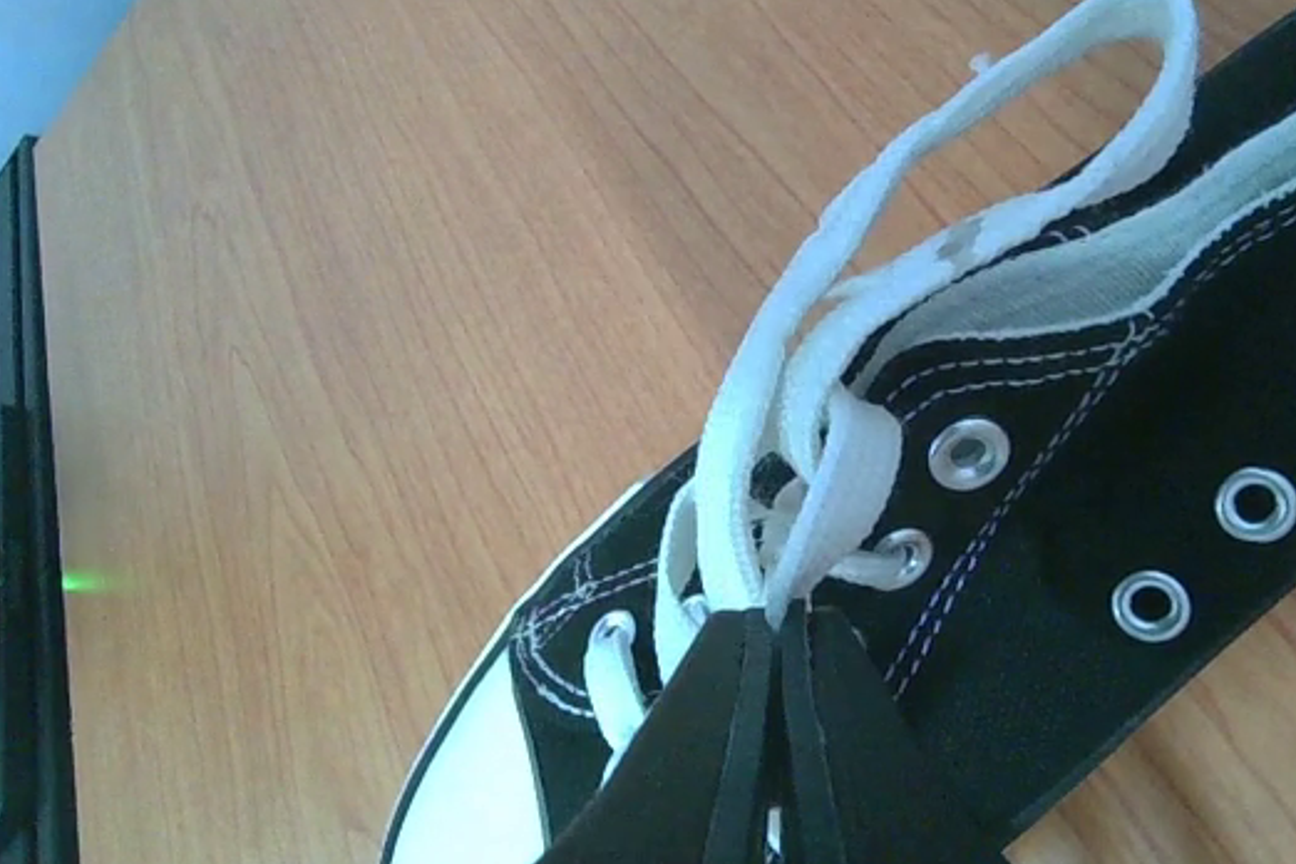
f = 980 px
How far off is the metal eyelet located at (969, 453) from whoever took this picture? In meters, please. I'd say 0.126m.
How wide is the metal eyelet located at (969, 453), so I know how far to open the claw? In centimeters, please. I'd put it at 1.0cm.
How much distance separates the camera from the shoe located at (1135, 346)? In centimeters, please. Looks like 11.9cm.
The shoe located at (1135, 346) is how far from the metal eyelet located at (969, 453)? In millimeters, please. Somewhere around 25mm.
